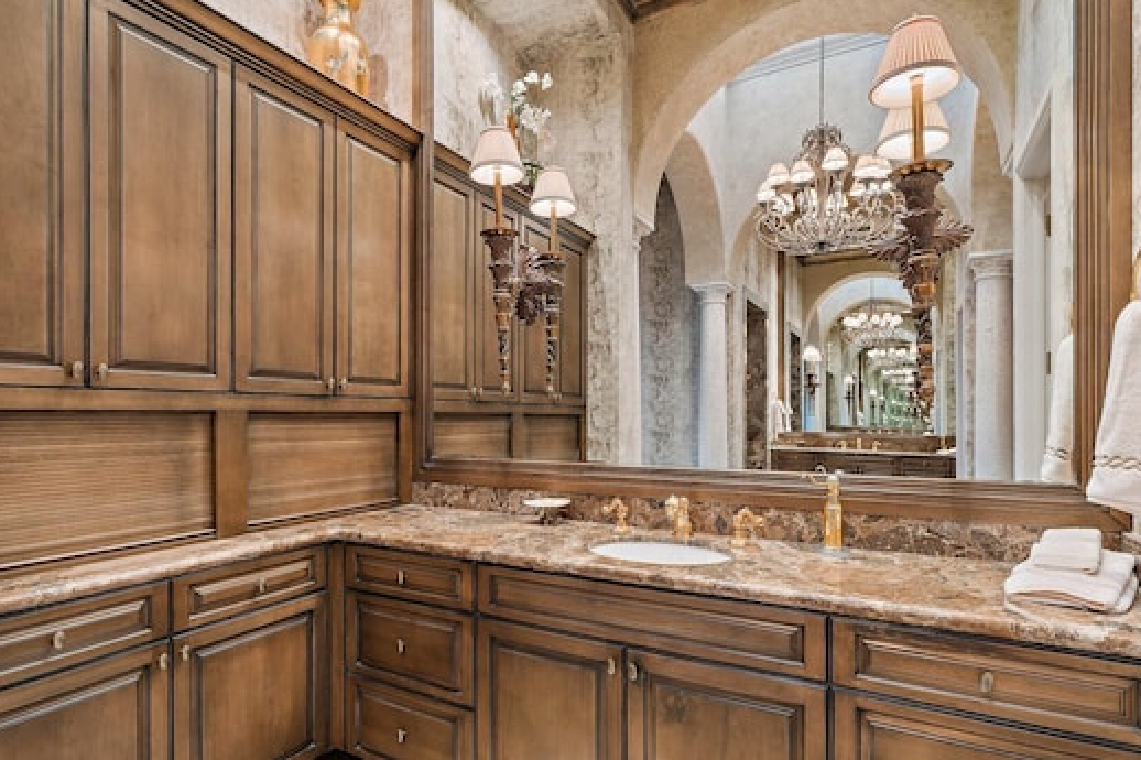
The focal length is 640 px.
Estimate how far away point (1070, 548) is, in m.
1.427
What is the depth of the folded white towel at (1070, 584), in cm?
133.8
